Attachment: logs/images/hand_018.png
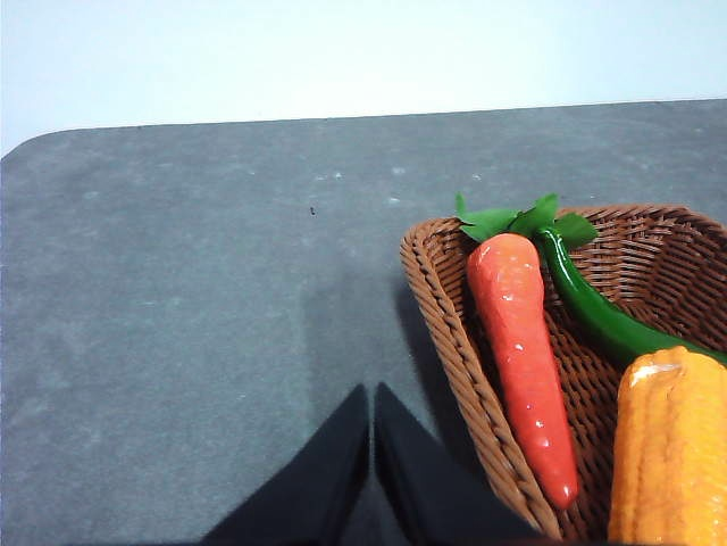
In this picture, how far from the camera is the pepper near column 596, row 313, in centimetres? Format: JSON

{"estimate_cm": 29}

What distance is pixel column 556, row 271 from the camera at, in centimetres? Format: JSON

{"estimate_cm": 30}

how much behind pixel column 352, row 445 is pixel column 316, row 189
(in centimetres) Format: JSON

{"estimate_cm": 43}

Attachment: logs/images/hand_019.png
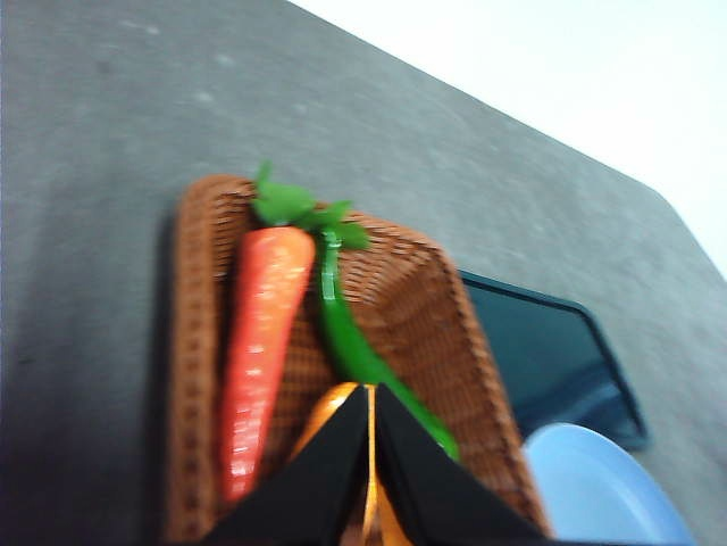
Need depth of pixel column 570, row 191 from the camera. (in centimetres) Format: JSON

{"estimate_cm": 82}

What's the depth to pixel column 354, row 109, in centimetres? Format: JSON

{"estimate_cm": 59}

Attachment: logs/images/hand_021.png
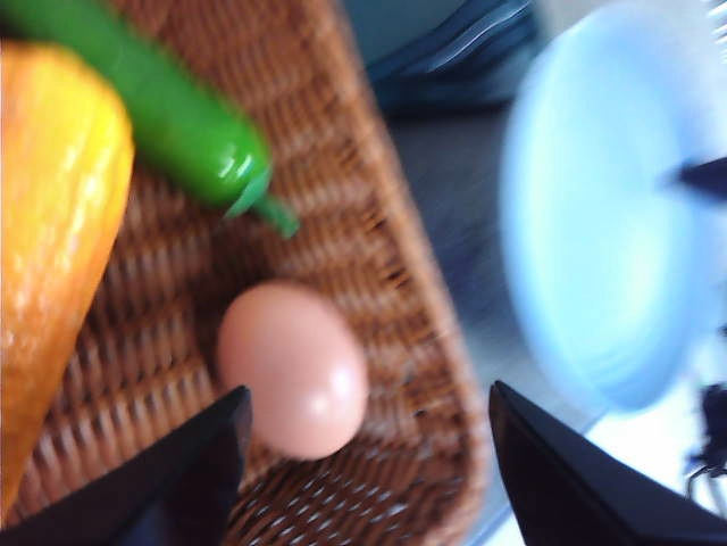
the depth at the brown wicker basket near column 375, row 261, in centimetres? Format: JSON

{"estimate_cm": 18}

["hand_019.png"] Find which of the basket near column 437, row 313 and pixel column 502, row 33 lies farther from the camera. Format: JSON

{"estimate": "pixel column 502, row 33"}

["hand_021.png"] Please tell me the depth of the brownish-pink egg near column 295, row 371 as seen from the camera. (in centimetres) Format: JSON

{"estimate_cm": 16}

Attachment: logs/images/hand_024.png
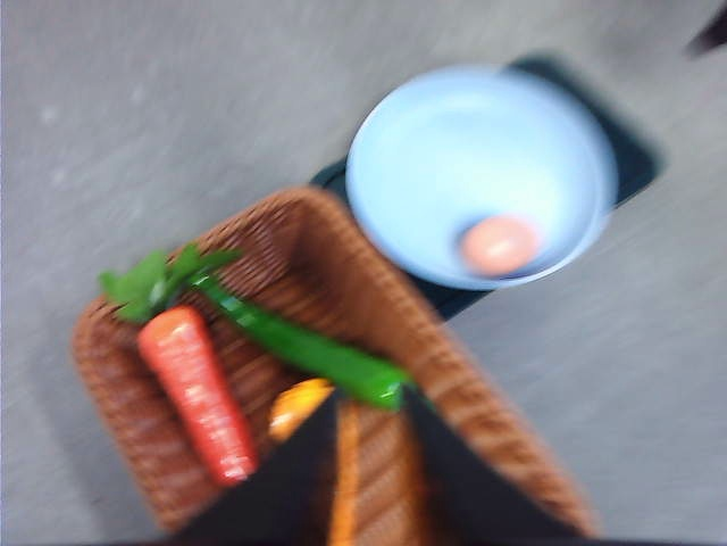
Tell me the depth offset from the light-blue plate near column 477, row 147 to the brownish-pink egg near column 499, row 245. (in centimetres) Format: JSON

{"estimate_cm": -8}

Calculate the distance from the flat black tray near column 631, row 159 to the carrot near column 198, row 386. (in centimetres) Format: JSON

{"estimate_cm": 40}

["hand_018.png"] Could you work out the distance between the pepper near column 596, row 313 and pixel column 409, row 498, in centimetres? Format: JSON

{"estimate_cm": 24}

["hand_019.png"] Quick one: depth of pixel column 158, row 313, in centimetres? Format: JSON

{"estimate_cm": 30}

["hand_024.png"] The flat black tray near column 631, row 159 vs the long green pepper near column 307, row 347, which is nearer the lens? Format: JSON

{"estimate": "long green pepper"}

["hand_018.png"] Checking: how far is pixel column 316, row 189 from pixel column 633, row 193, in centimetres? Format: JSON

{"estimate_cm": 31}

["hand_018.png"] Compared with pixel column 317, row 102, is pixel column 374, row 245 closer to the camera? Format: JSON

{"estimate": true}

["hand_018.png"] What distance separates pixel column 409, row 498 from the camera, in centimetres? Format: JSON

{"estimate_cm": 8}

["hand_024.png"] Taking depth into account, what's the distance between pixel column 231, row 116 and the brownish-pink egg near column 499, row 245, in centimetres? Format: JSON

{"estimate_cm": 28}

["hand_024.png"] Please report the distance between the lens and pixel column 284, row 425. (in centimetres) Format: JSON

{"estimate_cm": 31}

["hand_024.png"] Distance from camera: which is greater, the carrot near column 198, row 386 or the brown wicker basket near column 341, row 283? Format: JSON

{"estimate": "brown wicker basket"}

